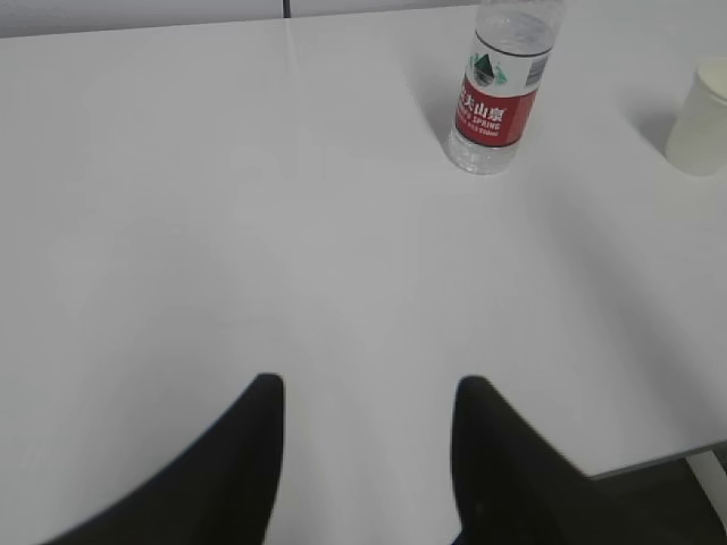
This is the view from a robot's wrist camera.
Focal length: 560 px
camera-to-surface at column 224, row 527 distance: 74 mm
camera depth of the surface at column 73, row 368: 360 mm
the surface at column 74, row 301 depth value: 394 mm
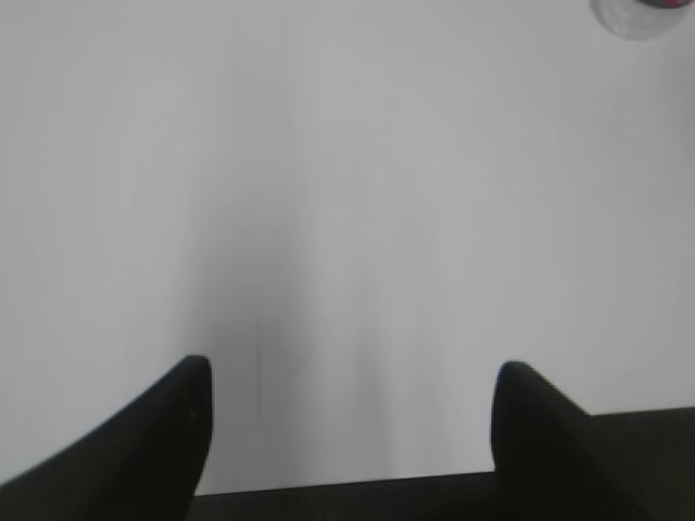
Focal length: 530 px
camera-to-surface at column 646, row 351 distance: 307 mm
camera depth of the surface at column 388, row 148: 369 mm
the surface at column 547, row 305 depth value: 320 mm
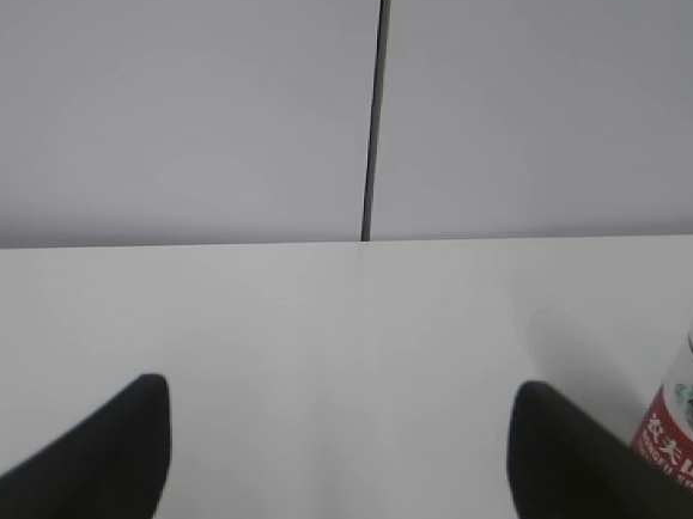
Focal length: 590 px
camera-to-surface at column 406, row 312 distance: 475 mm
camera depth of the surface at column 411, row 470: 355 mm
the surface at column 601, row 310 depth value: 489 mm
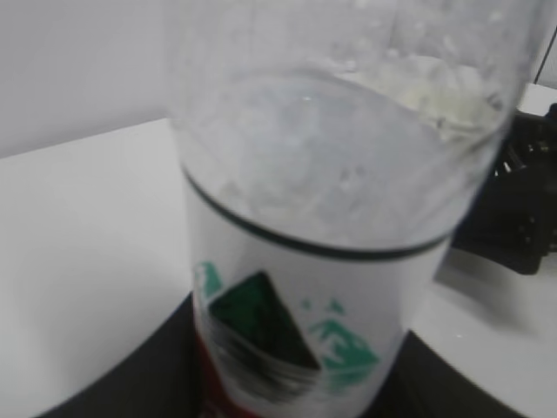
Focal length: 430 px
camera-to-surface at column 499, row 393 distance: 175 mm
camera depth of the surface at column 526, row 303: 222 mm
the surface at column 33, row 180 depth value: 284 mm
